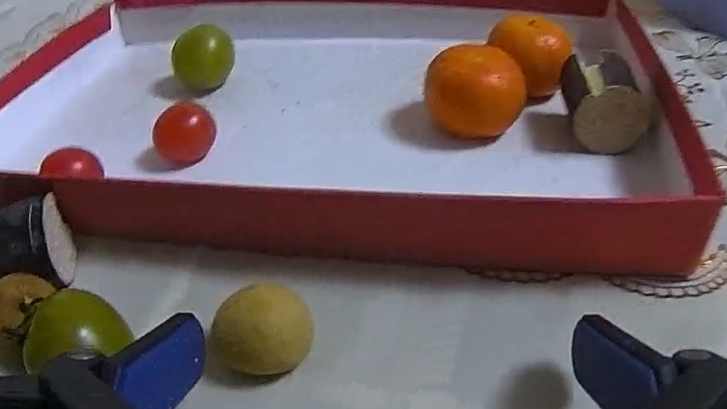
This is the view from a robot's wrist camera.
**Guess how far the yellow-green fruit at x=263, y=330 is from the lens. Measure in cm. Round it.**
I'd estimate 16 centimetres.

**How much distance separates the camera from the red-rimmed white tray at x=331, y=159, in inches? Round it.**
The red-rimmed white tray at x=331, y=159 sits about 10 inches away.

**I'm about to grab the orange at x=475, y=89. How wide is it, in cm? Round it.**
Approximately 4 centimetres.

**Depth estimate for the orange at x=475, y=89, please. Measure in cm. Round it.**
It's 24 centimetres away.

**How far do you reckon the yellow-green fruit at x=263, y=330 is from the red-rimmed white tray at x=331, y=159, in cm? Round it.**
roughly 11 centimetres

